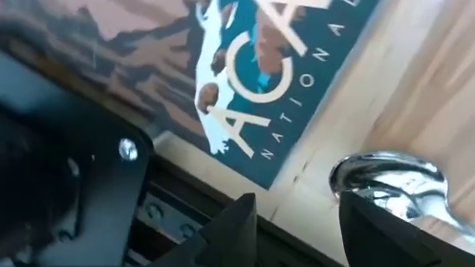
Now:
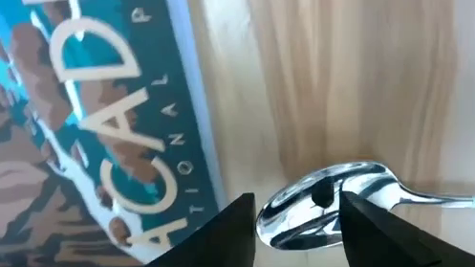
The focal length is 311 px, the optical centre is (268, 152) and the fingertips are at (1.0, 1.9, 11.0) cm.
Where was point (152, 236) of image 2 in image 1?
[230, 117]
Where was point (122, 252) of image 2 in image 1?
[196, 114]
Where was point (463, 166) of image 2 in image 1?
out of view
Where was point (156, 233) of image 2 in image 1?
[235, 117]
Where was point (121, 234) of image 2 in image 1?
[207, 100]
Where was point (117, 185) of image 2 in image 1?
[238, 58]
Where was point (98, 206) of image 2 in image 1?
[208, 65]
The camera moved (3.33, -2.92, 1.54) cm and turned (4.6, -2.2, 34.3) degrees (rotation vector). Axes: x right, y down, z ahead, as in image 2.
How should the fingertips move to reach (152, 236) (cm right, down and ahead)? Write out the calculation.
Same point in image 1: (230, 117)
Lens distortion: small
With the camera's turn undone = (230, 117) rotated by (-4.6, 2.2, -34.3) degrees = (236, 165)
Parallax in x = 236 - 152 = 84 px
Pixels from centre = 236 - 268 = -32 px
Depth = (focal length * move right - pixels from centre * move ahead) / parallax = (311 * 3.33 - (-32) * 1.54) / 84 = (1035.63 - (-49.28)) / 84 = 1084.91 / 84 = 12.9 cm
Right of the camera = (x - centre x) * depth / focal length = (152 - 268) * 12.9 / 311 = -4.8 cm
Down from the camera = (y - centre y) * depth / focal length = (236 - 152) * 12.9 / 311 = 3.5 cm
From the fingertips = (right, down, depth) - fingertips = (-4.8, 3.5, 12.9) - (1.0, 1.9, 11.0) = (-5.8, 1.6, 1.9) cm
Between the fingers? no
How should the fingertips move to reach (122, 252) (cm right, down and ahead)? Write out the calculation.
Same point in image 1: (196, 114)
Lens distortion: small
With the camera's turn undone = (196, 114) rotated by (-4.6, 2.2, -34.3) degrees = (206, 181)
Parallax in x = 206 - 122 = 84 px
Pixels from centre = 206 - 268 = -62 px
Depth = (focal length * move right - pixels from centre * move ahead) / parallax = (311 * 3.33 - (-62) * 1.54) / 84 = (1035.63 - (-95.48)) / 84 = 1131.11 / 84 = 13.5 cm
Right of the camera = (x - centre x) * depth / focal length = (122 - 268) * 13.5 / 311 = -6.3 cm
Down from the camera = (y - centre y) * depth / focal length = (252 - 152) * 13.5 / 311 = 4.3 cm
From the fingertips = (right, down, depth) - fingertips = (-6.3, 4.3, 13.5) - (1.0, 1.9, 11.0) = (-7.3, 2.4, 2.5) cm
Between the fingers? no
